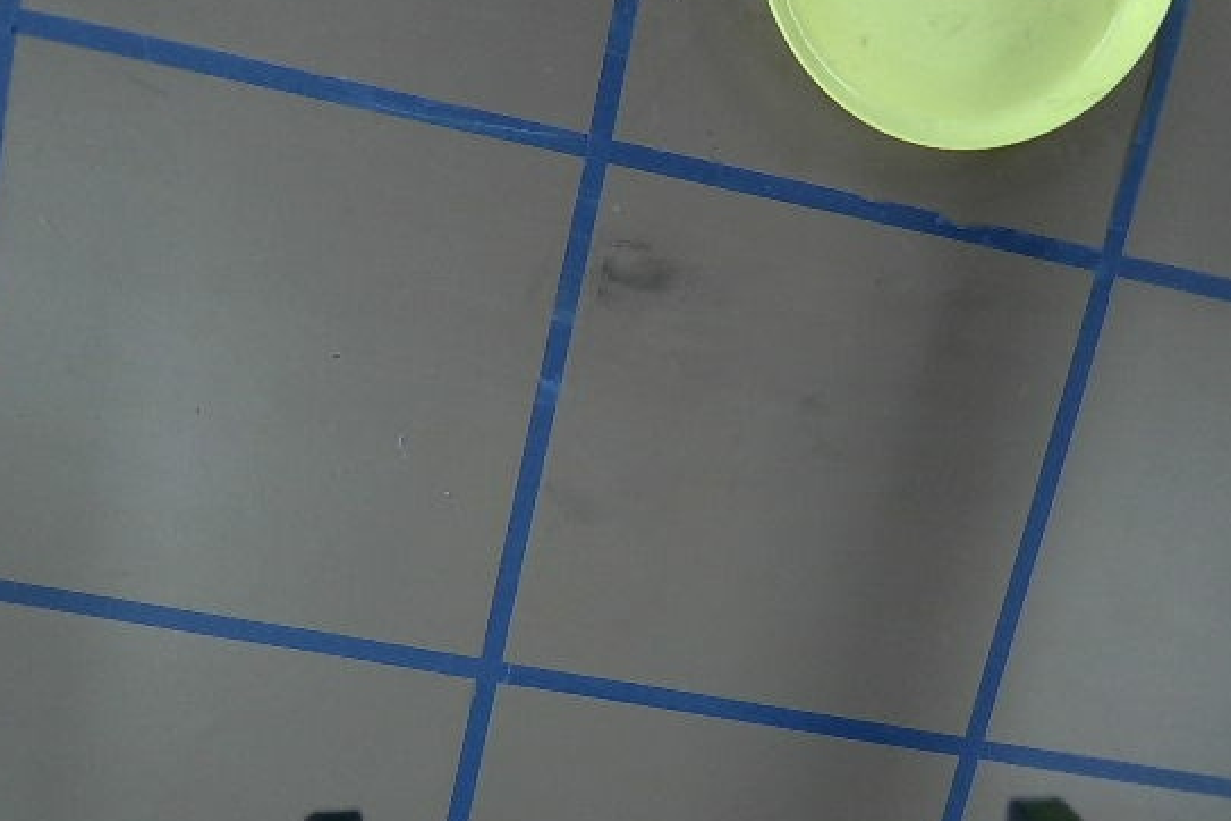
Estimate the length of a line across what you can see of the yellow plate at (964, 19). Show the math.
Actual size: about 16.3 cm
Edge pixels: (778, 21), (1159, 21)
Size in the image = 1159 - 778 = 381 px
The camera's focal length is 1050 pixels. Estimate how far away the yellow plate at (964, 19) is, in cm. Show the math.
Distance from the camera = focal length * actual size / size in the image = 1050 * 16.3 / 381 = 44.9 cm
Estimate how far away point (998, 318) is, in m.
0.475
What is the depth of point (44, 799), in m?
0.477
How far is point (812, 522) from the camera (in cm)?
48.5
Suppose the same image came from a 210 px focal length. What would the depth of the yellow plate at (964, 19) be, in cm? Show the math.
Distance from the camera = focal length * actual size / size in the image = 210 * 16.3 / 381 = 9.0 cm
